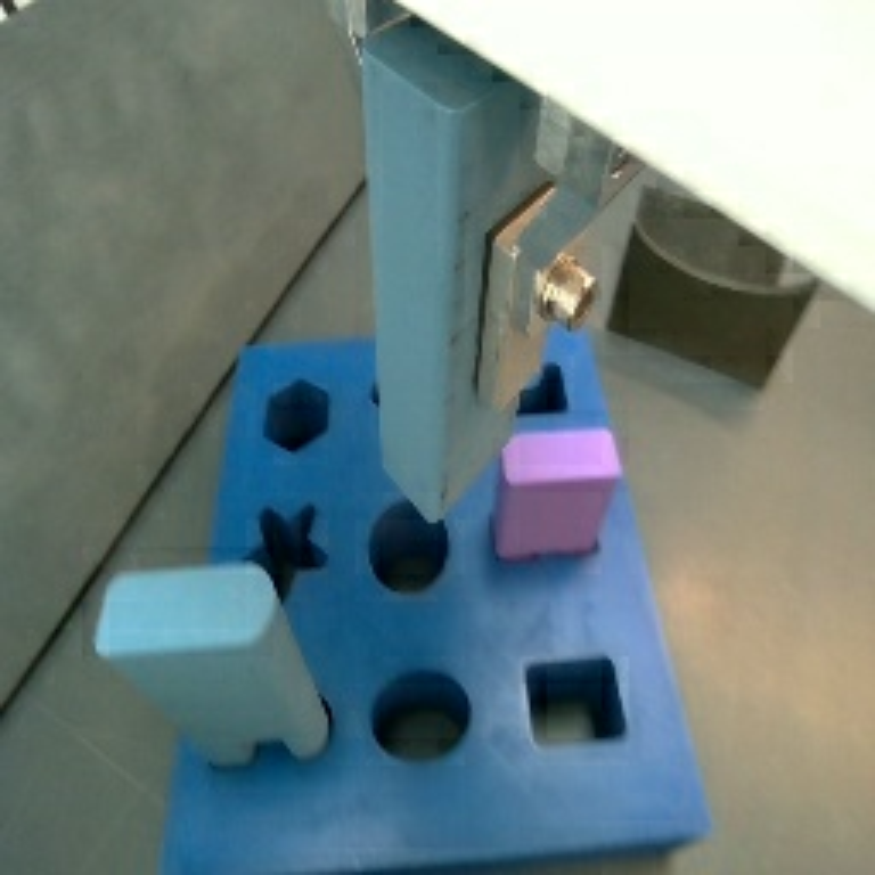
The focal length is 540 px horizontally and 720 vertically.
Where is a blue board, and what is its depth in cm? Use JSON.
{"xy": [517, 644], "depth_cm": 25.6}
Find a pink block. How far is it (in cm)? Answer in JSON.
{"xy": [555, 487], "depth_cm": 24.2}
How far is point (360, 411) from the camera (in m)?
0.323
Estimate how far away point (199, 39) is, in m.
0.412
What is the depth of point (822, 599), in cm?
31.6
